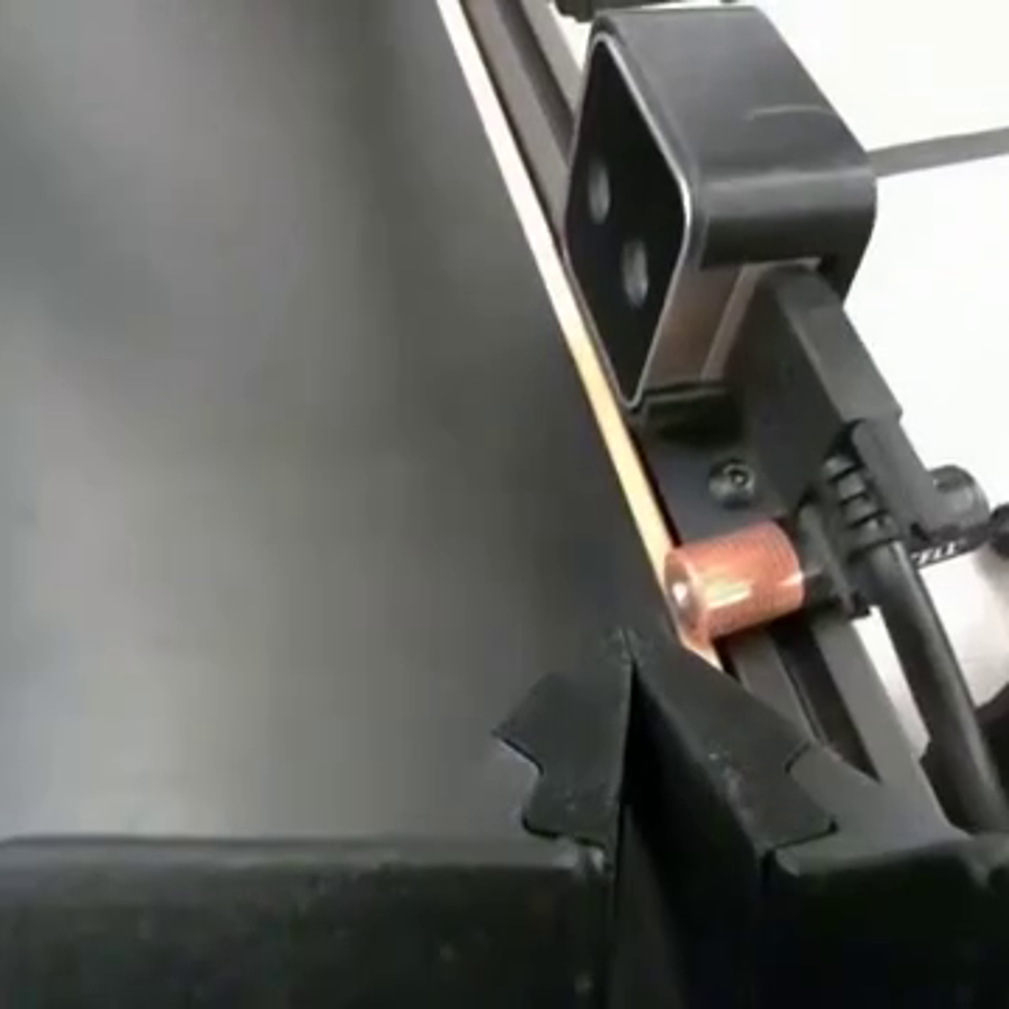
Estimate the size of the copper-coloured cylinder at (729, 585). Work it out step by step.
Real size ~ 2.0 cm
Endpoints: (670, 605), (797, 563)
Size in pixels = sqrt((797 - 670)**2 + (605 - 563)**2) = 134 px
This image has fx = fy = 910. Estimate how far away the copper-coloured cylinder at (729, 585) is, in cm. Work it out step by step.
Depth = focal length * real size / size in pixels = 910 * 2.0 / 134 = 13.6 cm
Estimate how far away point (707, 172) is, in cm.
11.2
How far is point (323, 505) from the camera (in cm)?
16.6
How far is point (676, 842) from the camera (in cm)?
7.7
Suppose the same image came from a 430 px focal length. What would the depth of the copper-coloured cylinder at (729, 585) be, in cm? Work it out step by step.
Depth = focal length * real size / size in pixels = 430 * 2.0 / 134 = 6.4 cm
